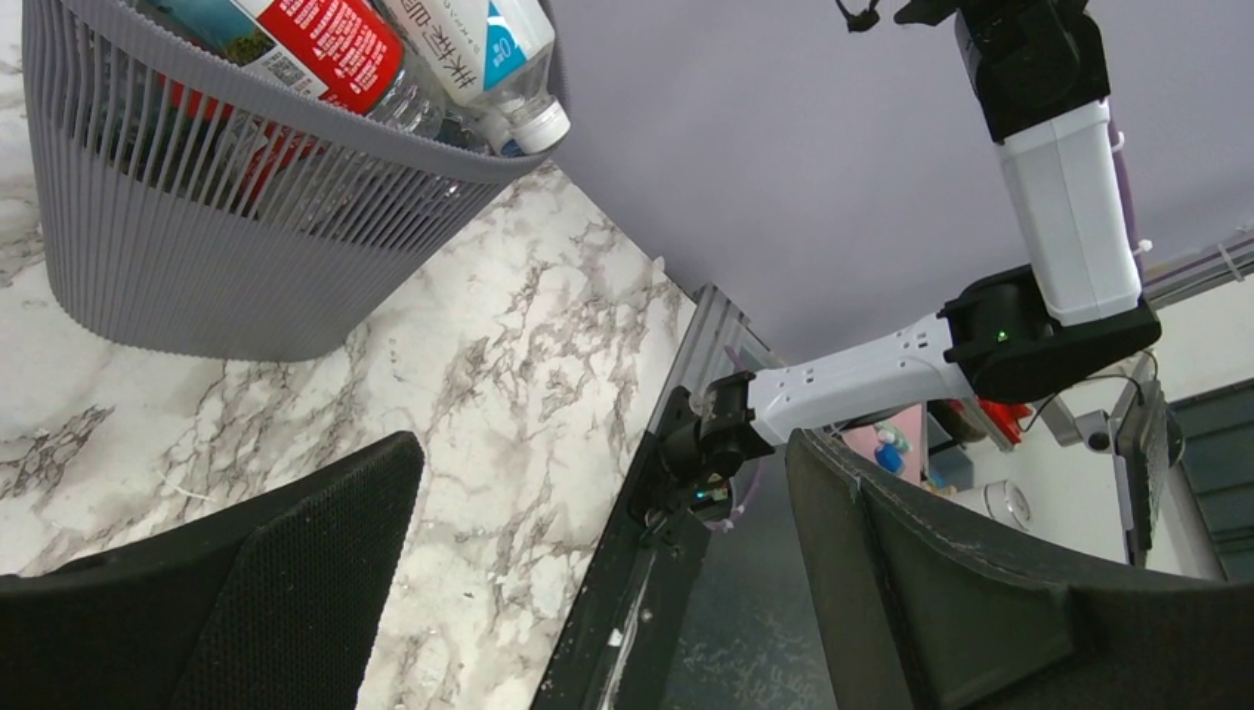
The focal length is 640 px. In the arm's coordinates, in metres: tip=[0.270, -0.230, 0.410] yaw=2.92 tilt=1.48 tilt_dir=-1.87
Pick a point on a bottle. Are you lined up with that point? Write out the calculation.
Bottle: pixel (481, 40)
Where the gripper would land if lowered straight down: (229, 658)
Offset right in the image ~ -0.029 m (as if seen from straight overhead; perspective puts the point's pixel right of the landing spot)
Offset up in the image ~ 0.211 m
Image right, in the arm's axes = (cos(yaw), sin(yaw)) = (cos(2.92), sin(2.92)) = (-0.976, 0.220)
Image up, in the arm's axes = (-sin(yaw), cos(yaw)) = (-0.220, -0.976)
Move = offset right * image right + offset up * image up = -0.029 * (-0.976, 0.220) + 0.211 * (-0.220, -0.976) = (-0.018, -0.212) m
Target = tip + move = (0.270, -0.230) + (-0.018, -0.212) = (0.252, -0.442) m
Distance to move = sqrt((-0.018)**2 + (-0.212)**2) = 0.213 m
Lined up (within 0.02 m)? 0.213 >= 0.02, so no
